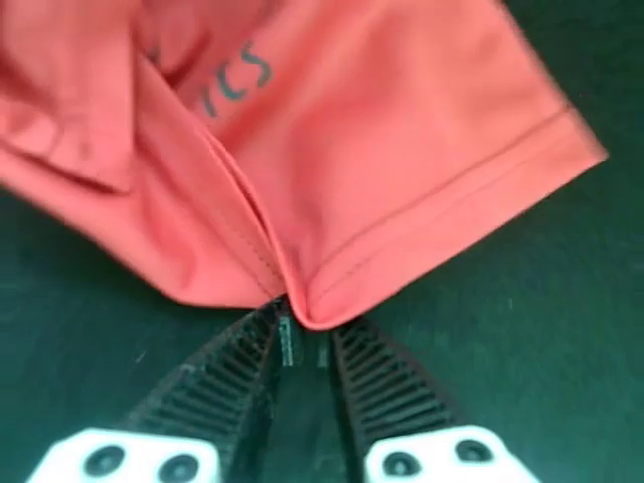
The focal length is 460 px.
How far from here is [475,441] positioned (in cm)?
7.9

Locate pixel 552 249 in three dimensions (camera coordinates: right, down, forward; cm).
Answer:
(7.6, 0.5, 14.8)

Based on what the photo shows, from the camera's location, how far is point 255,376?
9.8cm

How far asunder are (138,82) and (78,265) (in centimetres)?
6.5

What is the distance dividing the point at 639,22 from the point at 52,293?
216 mm

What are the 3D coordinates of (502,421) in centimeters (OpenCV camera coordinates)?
(5.9, 5.9, 14.6)

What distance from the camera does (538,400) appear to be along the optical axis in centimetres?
14.6

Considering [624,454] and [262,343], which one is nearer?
[262,343]

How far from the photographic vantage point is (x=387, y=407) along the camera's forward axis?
0.090 meters

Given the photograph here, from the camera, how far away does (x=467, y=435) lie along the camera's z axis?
0.261 ft

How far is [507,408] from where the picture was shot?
0.146 m

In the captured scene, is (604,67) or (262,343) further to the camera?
(604,67)

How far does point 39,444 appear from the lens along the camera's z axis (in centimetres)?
15.1

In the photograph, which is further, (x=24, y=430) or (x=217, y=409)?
(x=24, y=430)

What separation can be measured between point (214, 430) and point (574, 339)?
0.119 m

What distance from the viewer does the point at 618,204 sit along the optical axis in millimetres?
149

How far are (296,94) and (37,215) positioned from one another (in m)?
0.097

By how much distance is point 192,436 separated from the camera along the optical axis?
8.3 centimetres

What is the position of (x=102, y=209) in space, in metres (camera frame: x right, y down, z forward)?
(-0.062, -0.007, 0.132)

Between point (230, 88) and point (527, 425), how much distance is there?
13.9 centimetres

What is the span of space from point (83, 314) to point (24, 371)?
0.090 feet
